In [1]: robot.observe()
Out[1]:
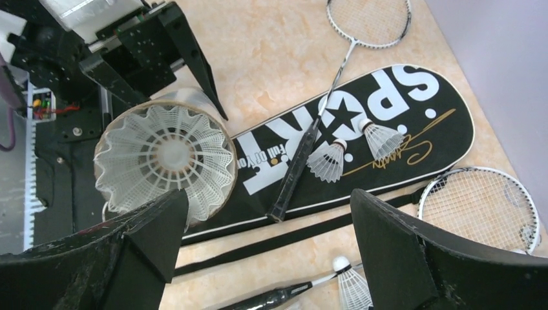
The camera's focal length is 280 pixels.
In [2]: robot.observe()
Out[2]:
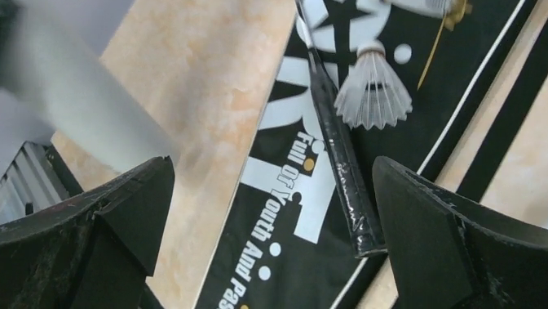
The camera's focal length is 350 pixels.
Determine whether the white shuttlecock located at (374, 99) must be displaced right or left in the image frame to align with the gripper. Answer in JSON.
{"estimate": "left"}
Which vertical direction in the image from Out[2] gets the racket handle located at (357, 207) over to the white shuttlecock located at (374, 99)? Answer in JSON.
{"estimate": "up"}
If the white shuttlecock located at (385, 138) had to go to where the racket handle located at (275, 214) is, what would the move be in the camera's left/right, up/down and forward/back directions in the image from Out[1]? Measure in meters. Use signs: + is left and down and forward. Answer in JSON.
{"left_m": 0.186, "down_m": 0.121, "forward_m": -0.035}
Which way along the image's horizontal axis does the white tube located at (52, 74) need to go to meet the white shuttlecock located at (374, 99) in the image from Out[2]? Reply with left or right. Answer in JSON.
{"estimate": "right"}
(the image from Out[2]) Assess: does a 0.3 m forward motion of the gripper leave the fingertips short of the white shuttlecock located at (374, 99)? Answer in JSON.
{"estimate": false}
